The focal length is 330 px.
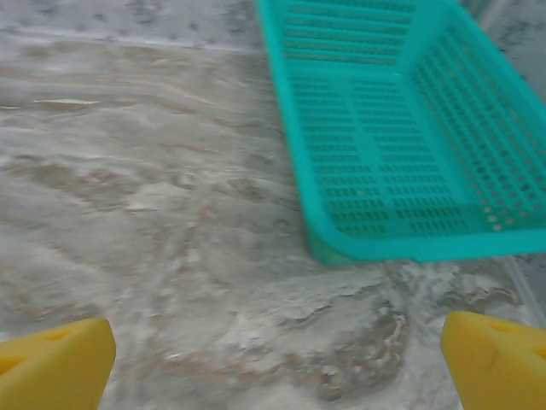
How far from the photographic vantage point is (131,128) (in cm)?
35.1

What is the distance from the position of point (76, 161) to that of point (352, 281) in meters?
0.285

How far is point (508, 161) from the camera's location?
0.336 meters

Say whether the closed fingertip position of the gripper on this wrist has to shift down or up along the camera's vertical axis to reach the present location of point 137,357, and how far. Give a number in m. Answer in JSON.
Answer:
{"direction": "down", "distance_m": 0.075}

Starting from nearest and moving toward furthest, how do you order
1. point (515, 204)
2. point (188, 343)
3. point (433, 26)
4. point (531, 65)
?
point (188, 343) → point (515, 204) → point (531, 65) → point (433, 26)

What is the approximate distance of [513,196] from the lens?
1.079 feet

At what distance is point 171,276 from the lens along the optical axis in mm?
275

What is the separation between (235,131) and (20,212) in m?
0.215

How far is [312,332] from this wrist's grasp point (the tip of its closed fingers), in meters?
0.192

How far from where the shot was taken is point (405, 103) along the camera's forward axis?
452mm

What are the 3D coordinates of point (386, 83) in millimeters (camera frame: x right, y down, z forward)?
(159, -173, 470)

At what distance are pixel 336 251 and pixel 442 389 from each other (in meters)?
0.170

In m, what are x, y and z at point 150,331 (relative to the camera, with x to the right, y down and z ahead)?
(-0.093, 0.095, 0.250)

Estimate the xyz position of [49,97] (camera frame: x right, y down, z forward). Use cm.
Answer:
(-24.1, -11.5, 35.3)

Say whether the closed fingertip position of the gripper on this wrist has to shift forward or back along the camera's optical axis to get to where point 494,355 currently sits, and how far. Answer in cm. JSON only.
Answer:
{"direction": "back", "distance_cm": 2.0}

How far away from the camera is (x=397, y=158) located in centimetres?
39.3

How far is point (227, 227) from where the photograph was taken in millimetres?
308

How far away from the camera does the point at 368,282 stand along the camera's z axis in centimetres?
30.4

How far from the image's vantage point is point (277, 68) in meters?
0.277

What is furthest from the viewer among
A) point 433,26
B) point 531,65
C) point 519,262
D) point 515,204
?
point 433,26

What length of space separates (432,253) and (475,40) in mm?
306

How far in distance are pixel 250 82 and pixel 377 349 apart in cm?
33.5

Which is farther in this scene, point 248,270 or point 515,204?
point 515,204

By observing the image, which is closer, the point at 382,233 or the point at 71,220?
the point at 71,220

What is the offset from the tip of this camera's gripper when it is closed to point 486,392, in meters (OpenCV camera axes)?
(0.048, 0.008, -0.017)

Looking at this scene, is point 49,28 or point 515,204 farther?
point 49,28

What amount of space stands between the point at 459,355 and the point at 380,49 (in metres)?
0.456
